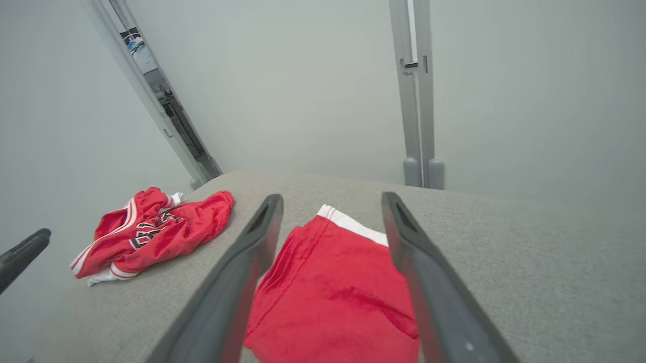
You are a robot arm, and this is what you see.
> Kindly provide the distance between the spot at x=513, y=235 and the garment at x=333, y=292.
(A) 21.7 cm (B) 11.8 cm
A
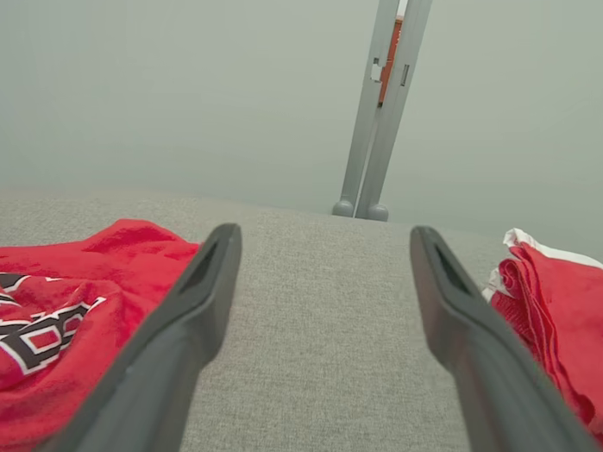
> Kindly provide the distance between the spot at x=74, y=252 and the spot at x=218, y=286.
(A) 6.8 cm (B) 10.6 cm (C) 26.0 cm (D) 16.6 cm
C
